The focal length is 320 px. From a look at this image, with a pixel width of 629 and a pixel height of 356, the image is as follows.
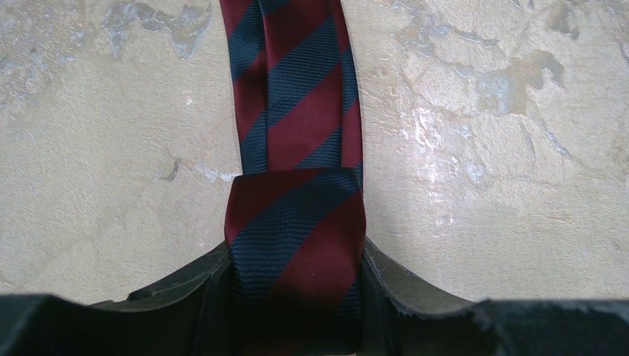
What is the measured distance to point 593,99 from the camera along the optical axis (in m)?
0.162

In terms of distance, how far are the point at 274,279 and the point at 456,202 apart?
101 millimetres

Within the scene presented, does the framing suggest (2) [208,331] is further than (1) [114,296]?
No

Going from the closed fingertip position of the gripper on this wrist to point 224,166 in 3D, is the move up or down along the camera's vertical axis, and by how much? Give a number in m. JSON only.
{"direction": "up", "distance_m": 0.031}

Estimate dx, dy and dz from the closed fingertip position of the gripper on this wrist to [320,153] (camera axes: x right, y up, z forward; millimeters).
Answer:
(8, 36, 2)

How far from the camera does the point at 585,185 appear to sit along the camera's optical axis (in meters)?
0.156

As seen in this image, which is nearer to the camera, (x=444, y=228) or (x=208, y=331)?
(x=208, y=331)

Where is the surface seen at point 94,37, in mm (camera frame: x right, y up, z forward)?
(-122, 77, 172)

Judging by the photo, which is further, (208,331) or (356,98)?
(356,98)

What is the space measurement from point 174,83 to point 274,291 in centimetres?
12.5

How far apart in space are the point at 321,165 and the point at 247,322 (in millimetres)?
75

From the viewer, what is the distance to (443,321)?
0.141 feet

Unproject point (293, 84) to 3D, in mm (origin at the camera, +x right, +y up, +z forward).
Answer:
(-12, 45, 152)

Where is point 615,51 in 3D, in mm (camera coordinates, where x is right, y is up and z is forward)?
(155, 66, 166)

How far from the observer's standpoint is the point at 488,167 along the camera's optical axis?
0.519 feet

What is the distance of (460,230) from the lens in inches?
6.07

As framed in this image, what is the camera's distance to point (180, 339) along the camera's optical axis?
2.50 inches

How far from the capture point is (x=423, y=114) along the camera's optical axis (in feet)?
0.534

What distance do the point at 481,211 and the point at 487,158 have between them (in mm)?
27

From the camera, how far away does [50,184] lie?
0.161 meters

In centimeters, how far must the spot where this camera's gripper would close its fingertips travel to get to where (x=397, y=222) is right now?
4.6

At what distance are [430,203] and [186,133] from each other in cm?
12.7

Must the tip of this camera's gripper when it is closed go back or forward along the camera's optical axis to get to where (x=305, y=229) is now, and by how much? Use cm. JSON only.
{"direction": "back", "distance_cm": 4.2}

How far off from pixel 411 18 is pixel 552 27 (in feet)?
0.246

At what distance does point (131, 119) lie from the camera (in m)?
0.165
